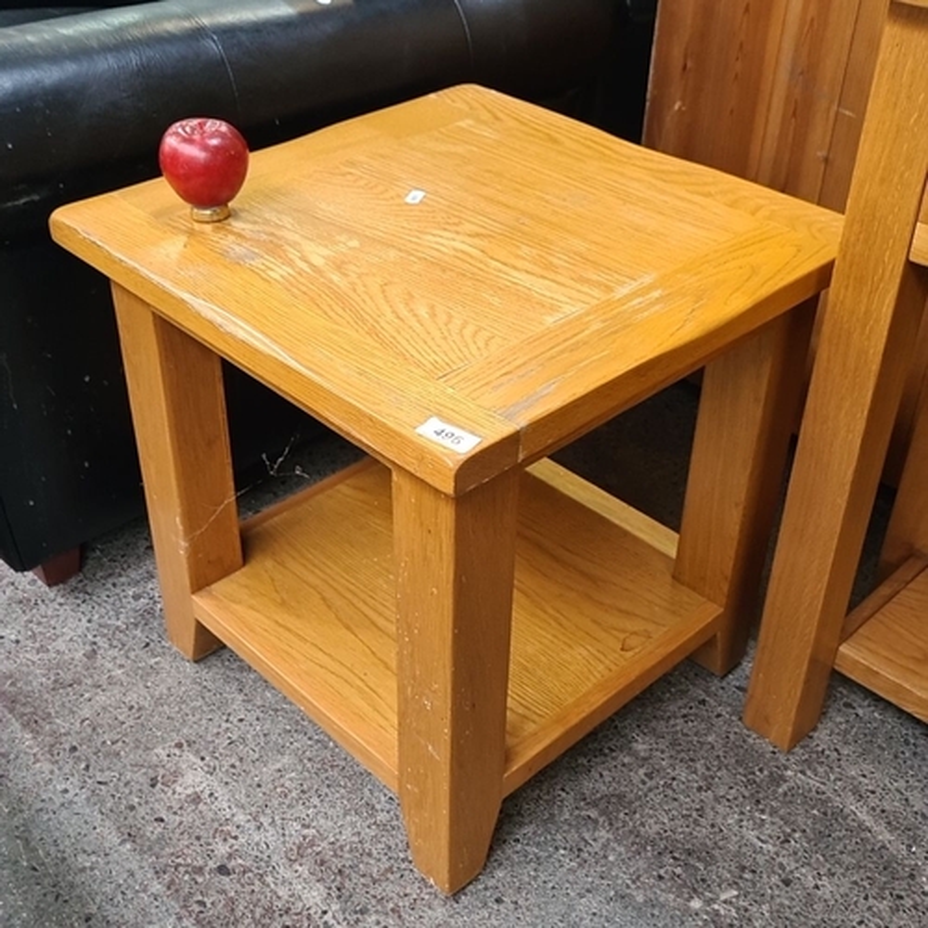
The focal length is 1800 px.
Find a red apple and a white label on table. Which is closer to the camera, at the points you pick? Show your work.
Red apple: at (205, 164), depth ~ 155.7 cm
White label on table: at (448, 435), depth ~ 136.0 cm
Depths: 136.0 < 155.7
Answer: white label on table
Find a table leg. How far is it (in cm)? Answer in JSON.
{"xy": [453, 667], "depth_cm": 148.6}
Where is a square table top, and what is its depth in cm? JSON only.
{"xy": [464, 275], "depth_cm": 154.7}
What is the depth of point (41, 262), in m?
1.744
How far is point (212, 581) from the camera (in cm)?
186.1
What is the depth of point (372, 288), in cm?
152.6
